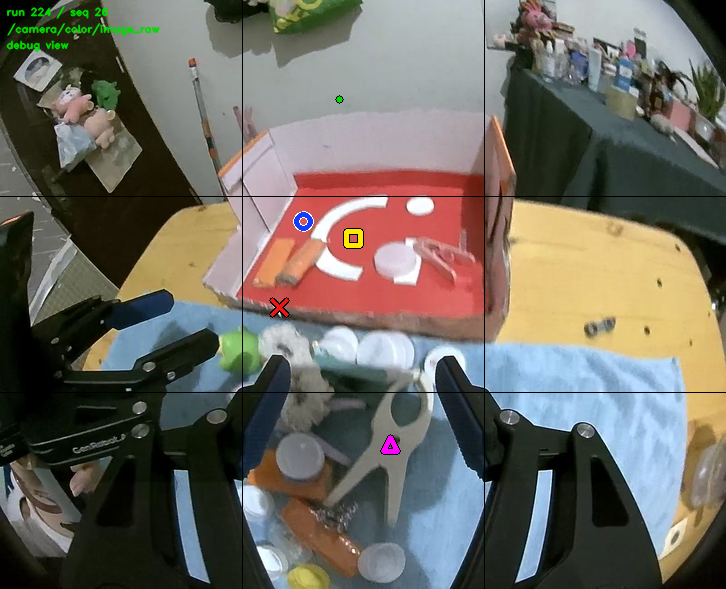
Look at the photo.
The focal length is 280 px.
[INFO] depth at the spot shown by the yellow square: 30.4cm.
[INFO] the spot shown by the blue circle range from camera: 34.0cm.
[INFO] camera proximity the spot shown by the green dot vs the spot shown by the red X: The spot shown by the red X.
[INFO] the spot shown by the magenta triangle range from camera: 16.3cm.
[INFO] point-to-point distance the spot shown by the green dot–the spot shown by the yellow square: 100.2cm.
